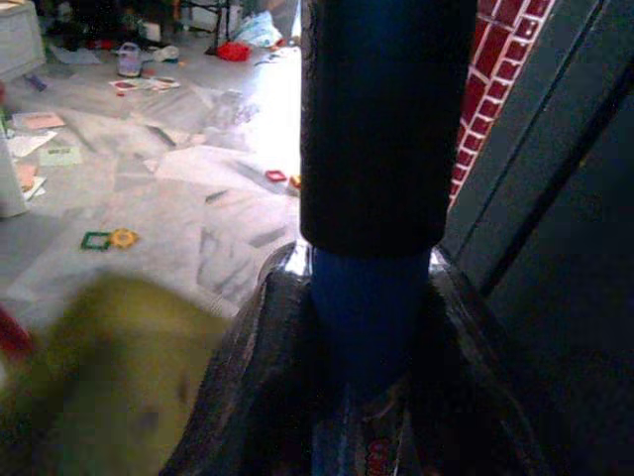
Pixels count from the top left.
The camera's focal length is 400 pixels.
Q1. Is it more than 3 cm from the camera to pixel column 404, row 326?
A1. yes

Q2. Calculate the distance from pixel column 404, row 326 to pixel column 341, row 221. (Unit: centimetres) Tell me briefly.
A2. Approximately 2.2 cm.

Q3. Estimate depth: pixel column 570, row 56. (Unit: centimetres) Tell me briefly.
A3. That's 37.4 cm.

